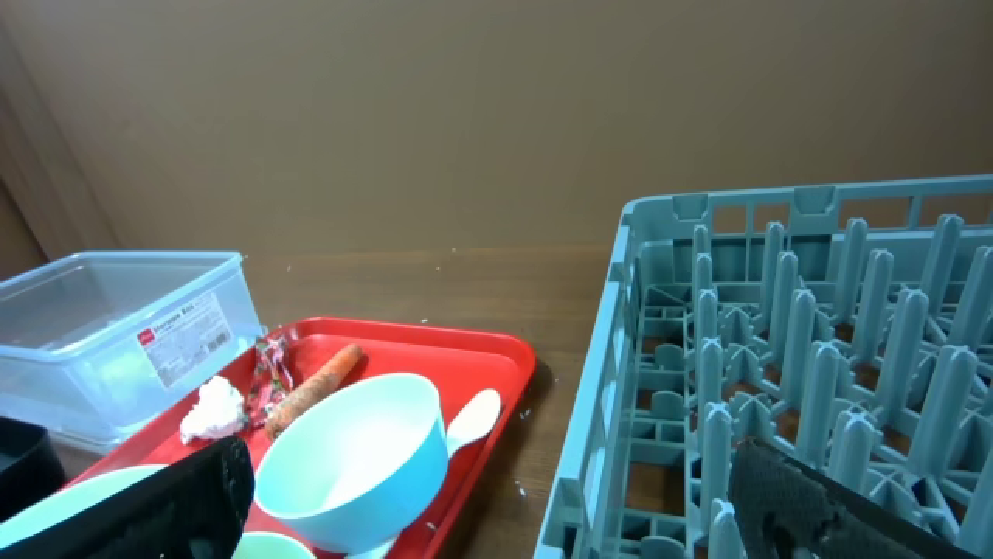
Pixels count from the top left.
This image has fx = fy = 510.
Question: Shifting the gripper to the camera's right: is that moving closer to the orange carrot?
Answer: no

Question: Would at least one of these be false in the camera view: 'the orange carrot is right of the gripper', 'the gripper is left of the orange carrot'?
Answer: yes

